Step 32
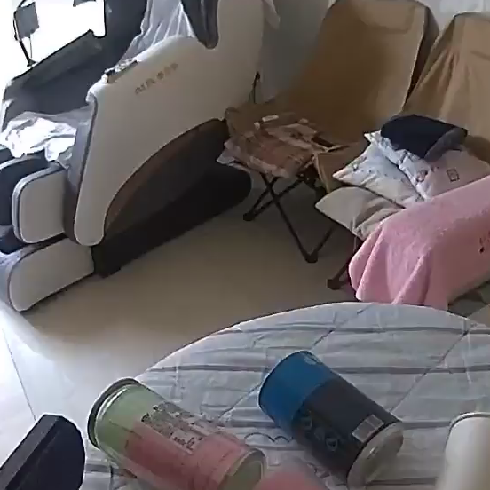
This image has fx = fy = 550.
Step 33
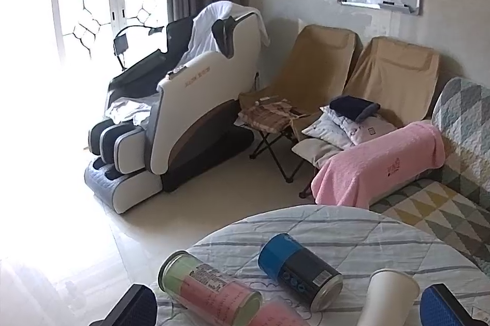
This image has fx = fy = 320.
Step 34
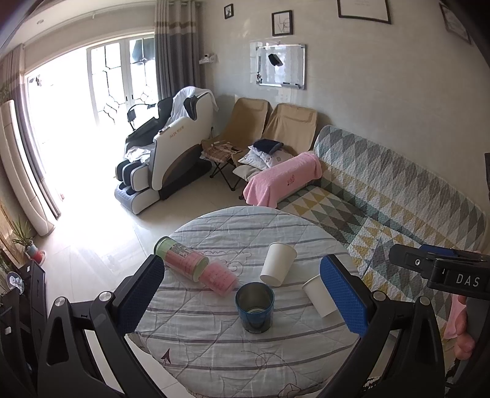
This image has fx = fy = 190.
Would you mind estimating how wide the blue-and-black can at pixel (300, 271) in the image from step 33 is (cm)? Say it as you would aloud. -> six centimetres
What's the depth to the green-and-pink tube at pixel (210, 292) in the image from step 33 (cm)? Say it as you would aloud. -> thirty-seven centimetres
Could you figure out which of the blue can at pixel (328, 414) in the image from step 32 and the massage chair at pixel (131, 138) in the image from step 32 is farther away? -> the massage chair
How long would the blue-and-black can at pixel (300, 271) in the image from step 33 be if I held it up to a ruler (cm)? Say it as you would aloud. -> twelve centimetres
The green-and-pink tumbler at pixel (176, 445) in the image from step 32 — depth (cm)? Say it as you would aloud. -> thirty-seven centimetres
